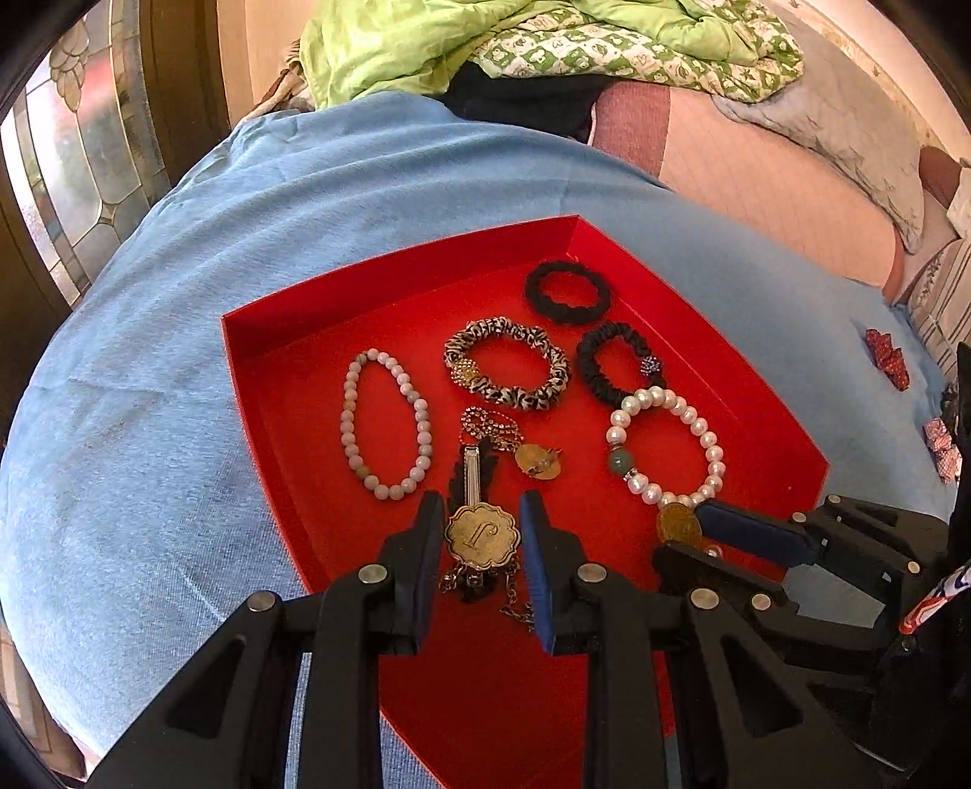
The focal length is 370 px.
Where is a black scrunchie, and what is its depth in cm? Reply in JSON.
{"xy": [561, 313], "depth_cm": 21.0}
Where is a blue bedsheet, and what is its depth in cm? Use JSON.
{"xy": [315, 198], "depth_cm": 25.9}
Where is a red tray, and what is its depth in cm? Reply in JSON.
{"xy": [490, 713], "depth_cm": 10.1}
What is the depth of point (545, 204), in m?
0.31
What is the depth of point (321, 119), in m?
0.36
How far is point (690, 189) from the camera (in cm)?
44.9
